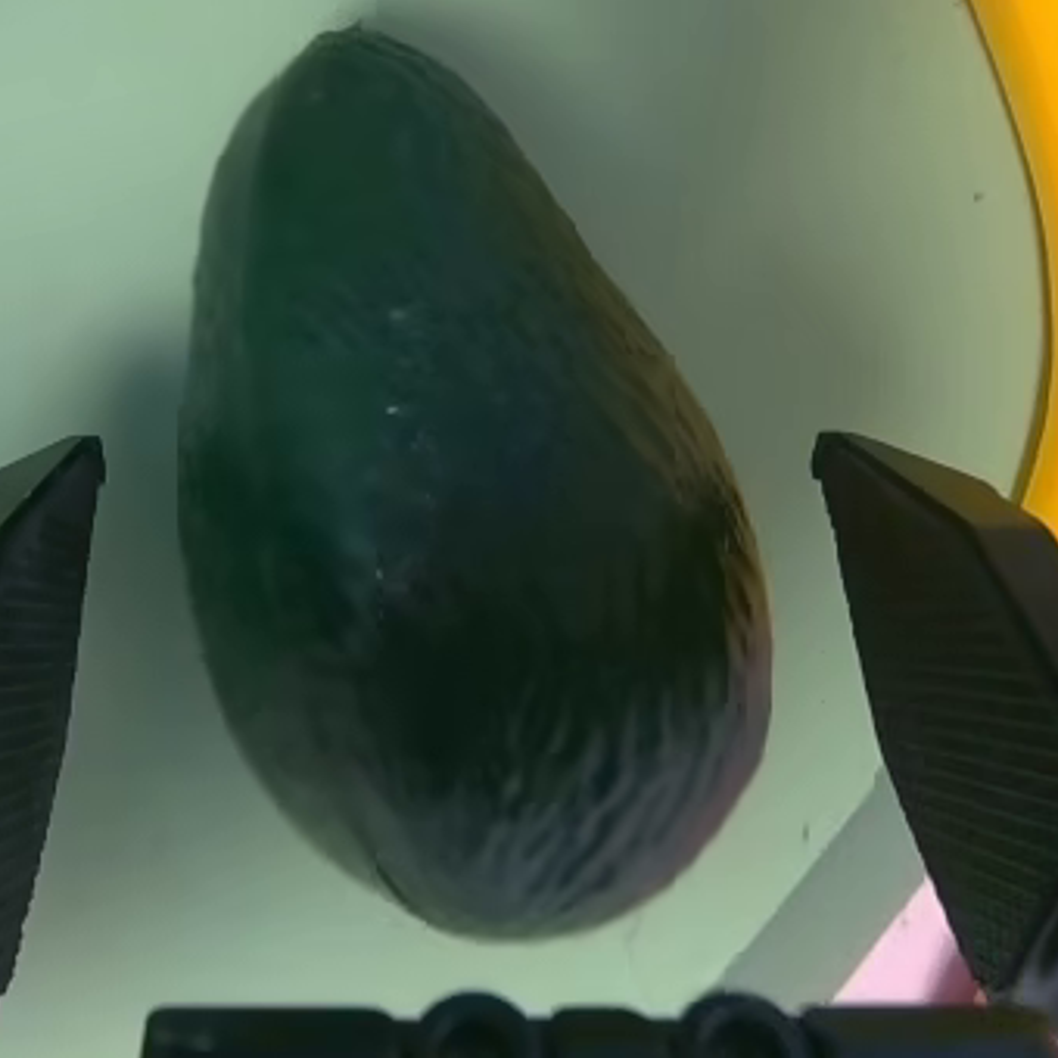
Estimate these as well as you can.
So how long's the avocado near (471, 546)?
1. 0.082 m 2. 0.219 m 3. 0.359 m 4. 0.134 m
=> 1
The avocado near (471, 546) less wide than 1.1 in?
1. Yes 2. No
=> 2
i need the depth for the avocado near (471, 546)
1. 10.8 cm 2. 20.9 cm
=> 1
